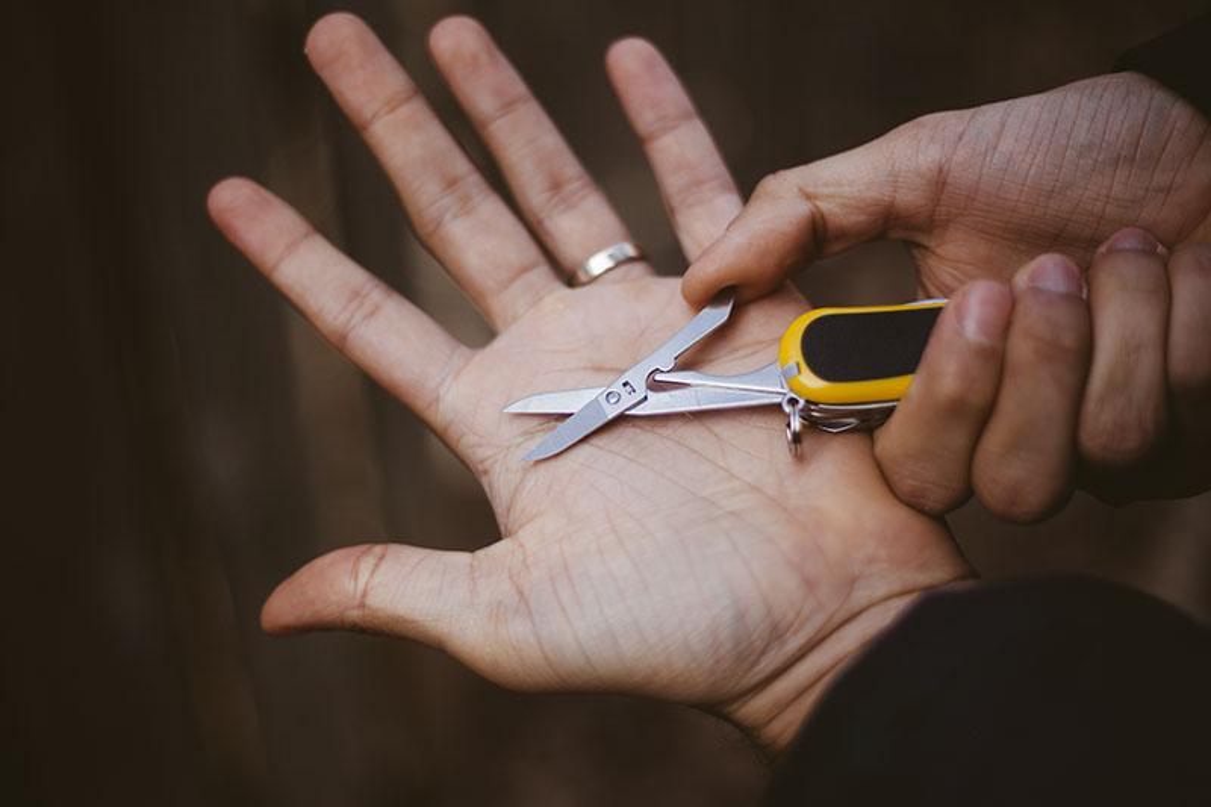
Prompt: From where this photo was taken, how far away is the scissor blade @ 647,408 in mm?
Response: 181mm.

Prompt: From where this photo was taken, how far away is the spot at pixel 1024,165 in mm?
Response: 184mm.

Prompt: From where this photo was taken, how far away is the spot at pixel 380,223 in mm?
Response: 286mm.

Prompt: From where this photo was taken, how far away is the silver ring @ 606,262 in mm?
Response: 213mm.

Prompt: From where this photo was taken, how far away is the spot at pixel 648,430 in mm?
Response: 184mm.

Prompt: From where this photo was taken, how far away is the spot at pixel 1158,102 in mm?
Response: 183mm.

